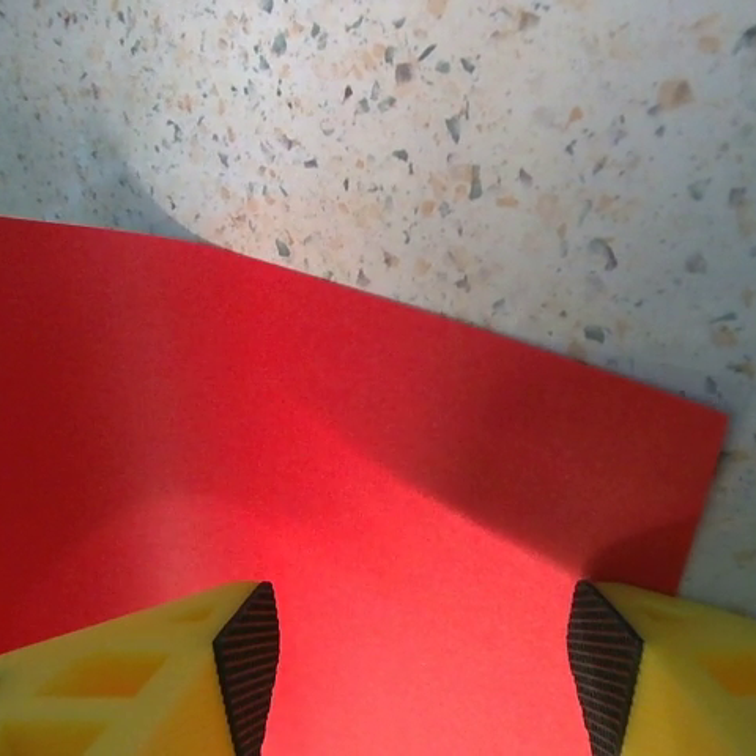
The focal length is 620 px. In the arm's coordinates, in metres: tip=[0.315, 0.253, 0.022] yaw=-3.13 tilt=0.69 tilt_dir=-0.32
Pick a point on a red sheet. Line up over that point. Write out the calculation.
Red sheet: pixel (153, 421)
Going straight down, the gripper lands at: (479, 570)
Gap right in the image ≈ -0.086 m
Gap up in the image ≈ 0.013 m
Image right, in the arm's axes = (cos(yaw), sin(yaw)) = (cos(-3.13), sin(-3.13)) = (-1.000, -0.012)
Image up, in the arm's axes = (-sin(yaw), cos(yaw)) = (0.012, -1.000)
Move = gap right × image right + gap up × image up = -0.086 × (-1.000, -0.012) + 0.013 × (0.012, -1.000) = (0.086, -0.012) m
New position = tip + move = (0.315, 0.253) + (0.086, -0.012) = (0.401, 0.241) m
Length of the move = √(0.086² + (-0.012)²) = 0.087 m
Lined up before the move (within 0.02 m)? 0.087 ≥ 0.02, so no
